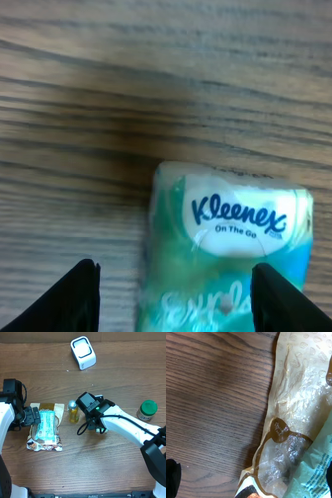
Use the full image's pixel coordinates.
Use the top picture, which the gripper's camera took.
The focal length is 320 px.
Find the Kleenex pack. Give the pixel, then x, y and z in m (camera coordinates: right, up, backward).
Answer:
(231,221), at (0.021, -0.018, -0.101)

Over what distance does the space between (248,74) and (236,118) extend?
1.7 cm

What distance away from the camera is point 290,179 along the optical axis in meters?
0.125

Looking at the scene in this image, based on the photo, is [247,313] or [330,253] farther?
[330,253]

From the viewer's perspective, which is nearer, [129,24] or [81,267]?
[81,267]

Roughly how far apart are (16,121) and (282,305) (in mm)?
103

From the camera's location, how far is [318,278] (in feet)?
0.437

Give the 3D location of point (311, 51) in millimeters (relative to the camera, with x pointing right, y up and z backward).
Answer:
(55, 43, -116)

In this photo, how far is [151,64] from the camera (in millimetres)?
114

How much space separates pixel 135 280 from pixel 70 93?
7.6cm

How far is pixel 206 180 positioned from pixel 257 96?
0.041 m

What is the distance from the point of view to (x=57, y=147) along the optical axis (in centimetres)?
11.8

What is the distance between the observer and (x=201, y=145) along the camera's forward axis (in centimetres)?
12.1

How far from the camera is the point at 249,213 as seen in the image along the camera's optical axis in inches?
3.99

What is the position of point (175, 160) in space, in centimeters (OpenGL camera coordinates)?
(0.4, 0.2, -12.1)

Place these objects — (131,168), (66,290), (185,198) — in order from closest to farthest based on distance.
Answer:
(66,290) < (185,198) < (131,168)

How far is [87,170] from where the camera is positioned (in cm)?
12.0

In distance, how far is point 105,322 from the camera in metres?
0.132
